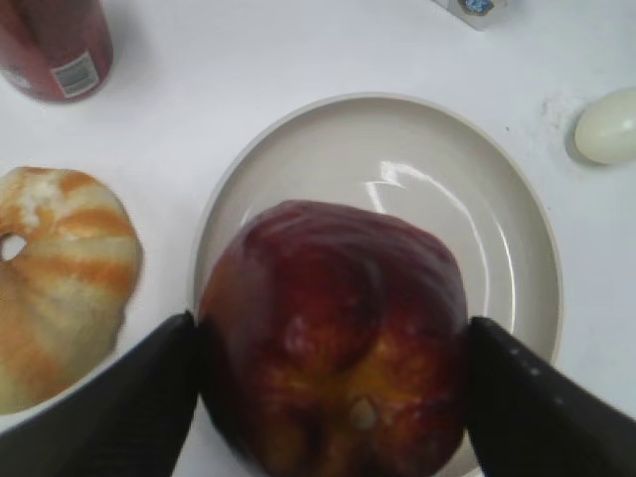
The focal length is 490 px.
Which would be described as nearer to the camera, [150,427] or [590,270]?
[150,427]

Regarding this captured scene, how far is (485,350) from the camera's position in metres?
0.103

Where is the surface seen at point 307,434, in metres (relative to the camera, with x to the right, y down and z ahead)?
(-0.002, 0.038, 0.088)

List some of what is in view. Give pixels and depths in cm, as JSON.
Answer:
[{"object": "apple", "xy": [333, 339], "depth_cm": 8.7}, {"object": "plate", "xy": [447, 179], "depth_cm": 30.4}]

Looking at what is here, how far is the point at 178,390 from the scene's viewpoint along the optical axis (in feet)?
0.347

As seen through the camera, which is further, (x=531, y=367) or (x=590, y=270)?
(x=590, y=270)

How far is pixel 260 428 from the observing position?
0.090 meters

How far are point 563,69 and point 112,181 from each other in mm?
322

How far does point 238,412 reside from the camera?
3.66 inches

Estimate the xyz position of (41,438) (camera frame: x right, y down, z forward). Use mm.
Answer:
(-39, 31, 70)

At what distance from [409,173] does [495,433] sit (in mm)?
219

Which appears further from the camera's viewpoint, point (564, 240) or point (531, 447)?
point (564, 240)

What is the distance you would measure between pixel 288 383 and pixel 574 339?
0.985 ft

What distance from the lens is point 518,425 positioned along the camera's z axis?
8.9 cm

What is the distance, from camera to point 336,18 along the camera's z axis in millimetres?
326

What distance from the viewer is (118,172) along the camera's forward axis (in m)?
0.273

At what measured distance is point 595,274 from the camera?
340mm

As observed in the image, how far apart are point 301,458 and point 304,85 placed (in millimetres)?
259
